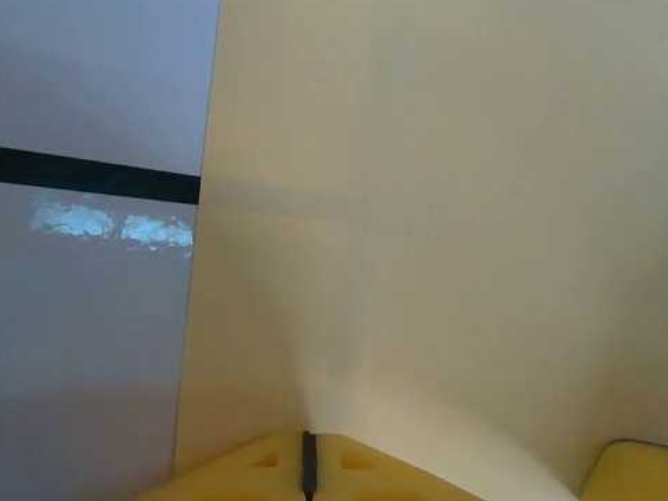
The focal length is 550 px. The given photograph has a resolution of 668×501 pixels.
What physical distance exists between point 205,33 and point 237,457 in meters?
0.061

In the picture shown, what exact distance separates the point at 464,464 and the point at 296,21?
0.098 m

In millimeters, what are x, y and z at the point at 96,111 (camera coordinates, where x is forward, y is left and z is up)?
(66, 29, 17)

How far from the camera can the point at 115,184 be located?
69 mm

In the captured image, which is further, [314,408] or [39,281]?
[314,408]

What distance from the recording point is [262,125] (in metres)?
0.081

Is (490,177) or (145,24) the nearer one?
(145,24)

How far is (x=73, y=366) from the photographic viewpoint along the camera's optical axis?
68mm

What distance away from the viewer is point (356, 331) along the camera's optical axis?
3.84 inches

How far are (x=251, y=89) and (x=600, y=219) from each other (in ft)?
0.328

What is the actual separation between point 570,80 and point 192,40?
0.090 metres

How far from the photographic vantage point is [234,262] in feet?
0.265

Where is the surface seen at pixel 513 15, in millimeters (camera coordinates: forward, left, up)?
(112, -36, 47)

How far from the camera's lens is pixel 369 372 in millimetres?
101

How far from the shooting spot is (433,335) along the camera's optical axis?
0.364 feet

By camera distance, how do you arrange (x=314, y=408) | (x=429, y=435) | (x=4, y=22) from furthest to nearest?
(x=429, y=435) → (x=314, y=408) → (x=4, y=22)

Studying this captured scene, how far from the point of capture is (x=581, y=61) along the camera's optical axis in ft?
0.418

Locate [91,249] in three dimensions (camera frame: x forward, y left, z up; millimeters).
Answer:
(68, 31, 0)

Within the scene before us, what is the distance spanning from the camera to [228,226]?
0.260 ft

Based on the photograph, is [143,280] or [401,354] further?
[401,354]

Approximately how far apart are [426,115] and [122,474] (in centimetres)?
7.8

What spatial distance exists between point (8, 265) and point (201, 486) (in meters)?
0.038

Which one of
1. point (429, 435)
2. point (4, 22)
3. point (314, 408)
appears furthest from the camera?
point (429, 435)
